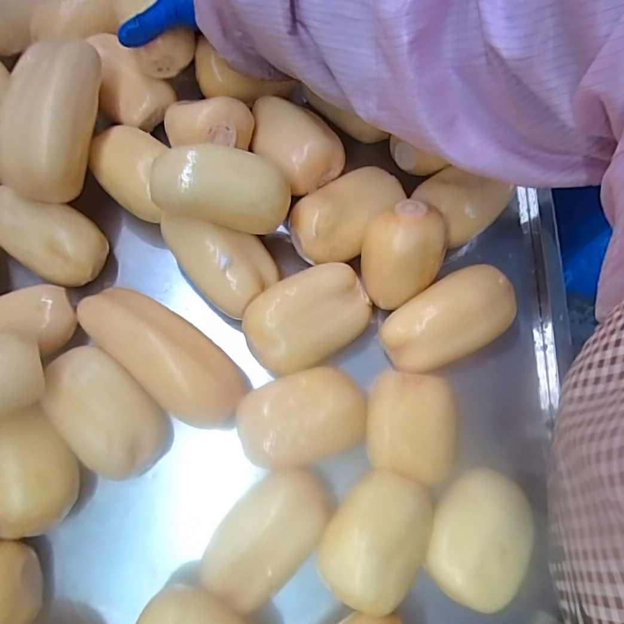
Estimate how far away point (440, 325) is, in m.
0.427
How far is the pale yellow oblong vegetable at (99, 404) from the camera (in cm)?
43.2
